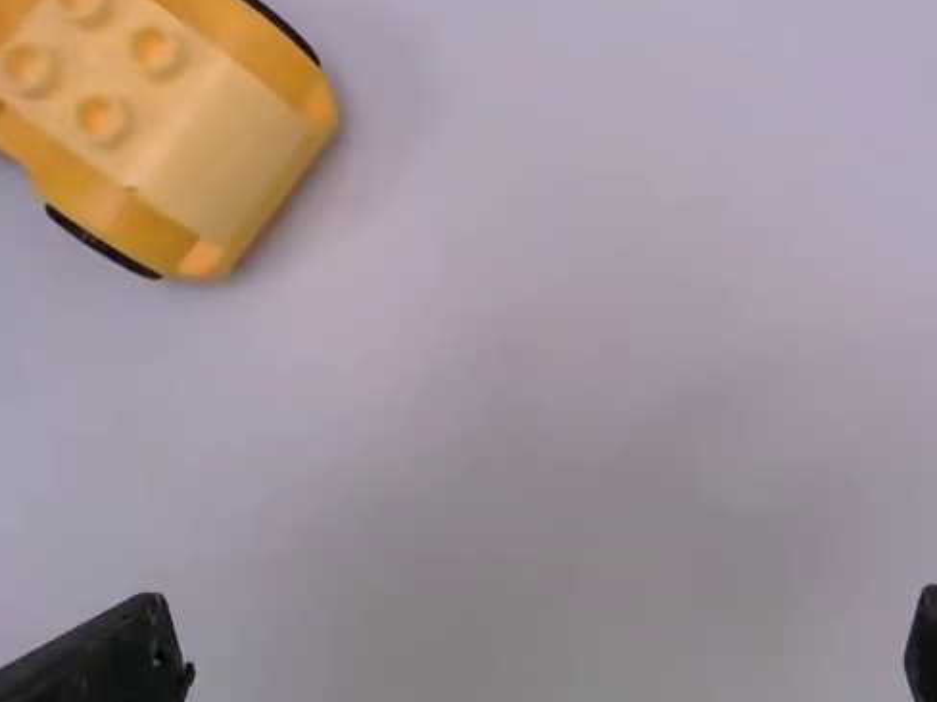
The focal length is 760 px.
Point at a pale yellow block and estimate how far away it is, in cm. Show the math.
Position in the image: (104, 70)
Opposite edges: (99, 170), (199, 36)
Size in pixels = sqrt((199 - 99)^2 + (170 - 36)^2) = 167 px
True size: about 3.1 cm
Distance from the camera = focal length * true size / size in pixels = 760 * 3.1 / 167 = 14.1 cm
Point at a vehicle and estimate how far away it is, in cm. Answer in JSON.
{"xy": [164, 110], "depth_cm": 13.9}
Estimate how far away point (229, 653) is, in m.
0.173
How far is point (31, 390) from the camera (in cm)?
17.1
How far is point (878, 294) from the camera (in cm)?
18.5
